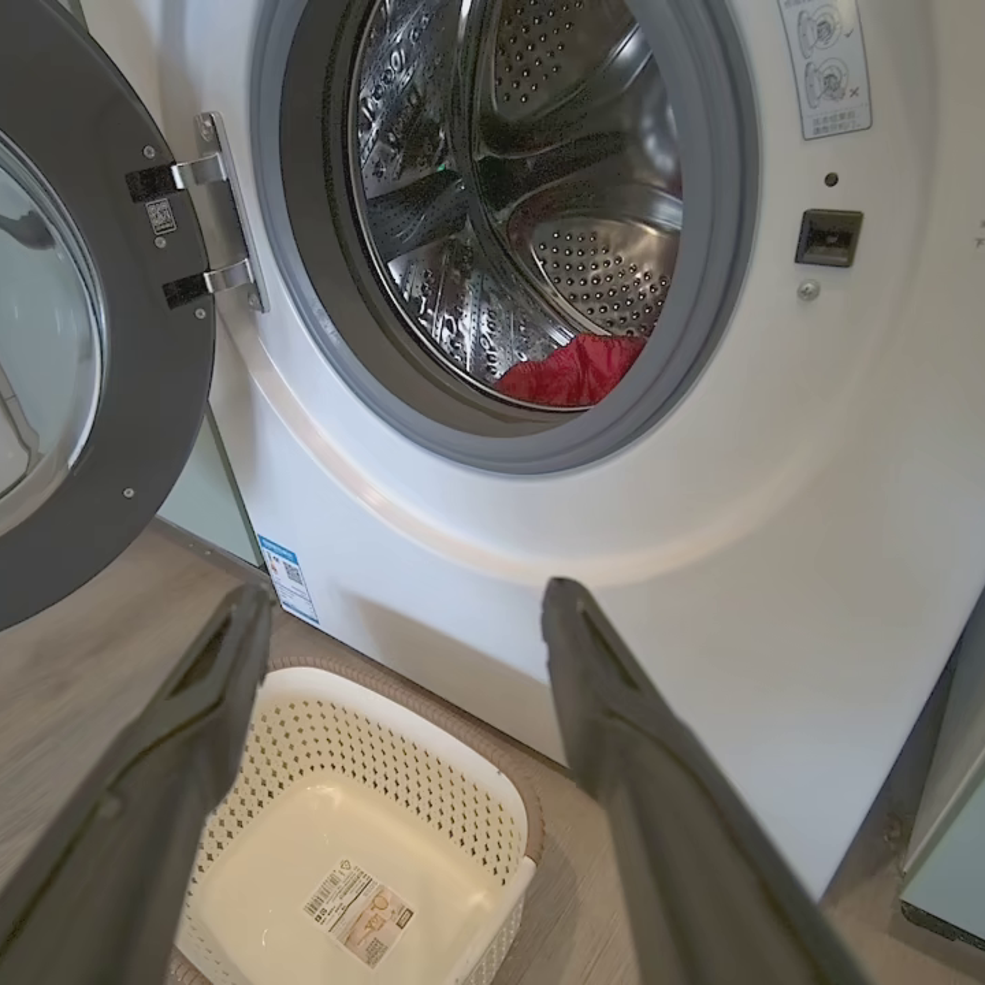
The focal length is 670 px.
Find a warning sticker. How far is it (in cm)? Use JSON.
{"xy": [355, 907], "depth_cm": 53.6}
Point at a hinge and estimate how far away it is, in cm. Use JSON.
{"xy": [203, 175], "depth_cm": 46.8}
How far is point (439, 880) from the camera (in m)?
0.546
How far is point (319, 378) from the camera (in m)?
0.546
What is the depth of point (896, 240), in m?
0.250
